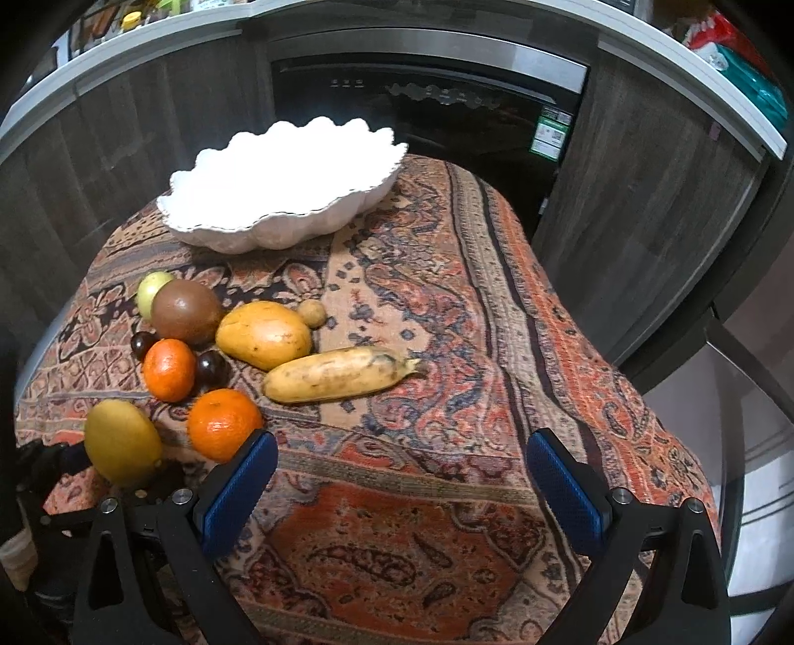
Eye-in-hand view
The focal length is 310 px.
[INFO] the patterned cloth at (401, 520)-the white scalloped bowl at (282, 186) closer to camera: patterned cloth
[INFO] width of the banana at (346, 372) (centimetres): 3.0
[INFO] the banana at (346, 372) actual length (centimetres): 10.2
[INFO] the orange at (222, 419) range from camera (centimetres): 14.3
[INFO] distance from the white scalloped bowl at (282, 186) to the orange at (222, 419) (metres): 0.315
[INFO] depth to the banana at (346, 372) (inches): 7.1
